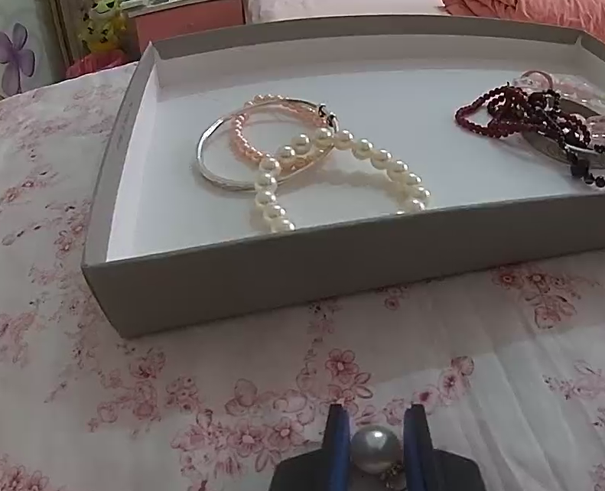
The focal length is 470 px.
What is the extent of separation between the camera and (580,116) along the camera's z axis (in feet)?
0.730

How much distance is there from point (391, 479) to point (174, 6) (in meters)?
1.930

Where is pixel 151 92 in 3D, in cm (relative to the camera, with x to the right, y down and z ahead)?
(-9.3, -9.3, 26.3)

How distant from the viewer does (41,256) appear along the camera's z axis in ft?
0.616

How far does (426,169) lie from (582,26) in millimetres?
1142

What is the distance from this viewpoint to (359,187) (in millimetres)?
202

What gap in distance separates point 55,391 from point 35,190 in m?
0.134

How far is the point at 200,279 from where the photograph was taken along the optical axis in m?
0.139

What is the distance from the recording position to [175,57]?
0.284 meters

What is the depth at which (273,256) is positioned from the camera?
137 millimetres

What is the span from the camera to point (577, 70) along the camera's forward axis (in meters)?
0.309

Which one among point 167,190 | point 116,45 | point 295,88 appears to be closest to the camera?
point 167,190

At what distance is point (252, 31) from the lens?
0.938 ft

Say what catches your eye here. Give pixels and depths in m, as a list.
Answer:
- round glossy pearl [375, 444]: 0.113 m

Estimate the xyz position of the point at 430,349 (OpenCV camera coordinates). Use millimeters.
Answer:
(40, 33, 141)

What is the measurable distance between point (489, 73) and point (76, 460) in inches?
12.66

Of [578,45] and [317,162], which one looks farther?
[578,45]

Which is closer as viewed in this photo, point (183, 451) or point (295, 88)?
point (183, 451)
